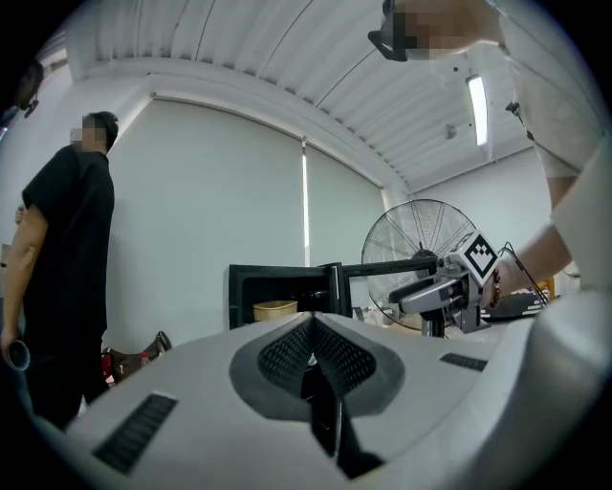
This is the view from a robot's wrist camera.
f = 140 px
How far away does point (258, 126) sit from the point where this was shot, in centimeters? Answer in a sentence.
The z-distance from the camera to point (258, 126) is 120.5 centimeters.
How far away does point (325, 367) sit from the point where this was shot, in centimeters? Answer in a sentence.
The z-distance from the camera to point (325, 367) is 8.1 centimeters.
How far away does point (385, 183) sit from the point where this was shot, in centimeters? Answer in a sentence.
The z-distance from the camera to point (385, 183) is 236.7 centimeters.
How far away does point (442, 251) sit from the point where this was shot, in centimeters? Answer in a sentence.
The z-distance from the camera to point (442, 251) is 66.7 centimeters.
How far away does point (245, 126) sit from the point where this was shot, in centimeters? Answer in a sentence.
The z-distance from the camera to point (245, 126) is 111.7 centimeters.
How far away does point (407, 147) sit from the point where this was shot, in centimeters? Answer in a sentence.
The z-distance from the camera to point (407, 147) is 181.4 centimeters.
